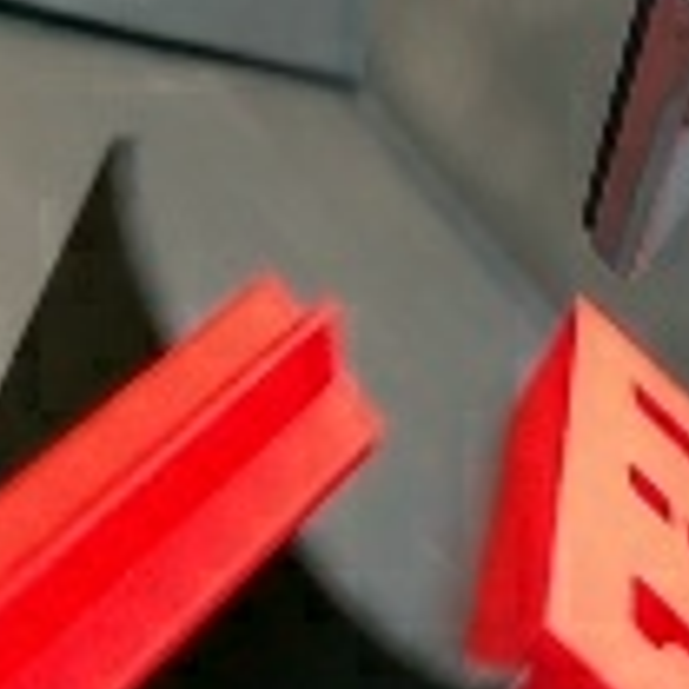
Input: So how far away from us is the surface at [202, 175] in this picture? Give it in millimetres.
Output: roughly 434 millimetres
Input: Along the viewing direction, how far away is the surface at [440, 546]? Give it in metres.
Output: roughly 0.369 metres
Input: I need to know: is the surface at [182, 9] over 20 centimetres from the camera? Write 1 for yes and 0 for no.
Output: 1
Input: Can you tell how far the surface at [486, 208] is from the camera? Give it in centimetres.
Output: roughly 62.7 centimetres
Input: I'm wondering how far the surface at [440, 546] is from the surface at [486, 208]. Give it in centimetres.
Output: roughly 28.7 centimetres
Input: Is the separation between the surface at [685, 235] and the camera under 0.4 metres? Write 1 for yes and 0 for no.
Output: 0
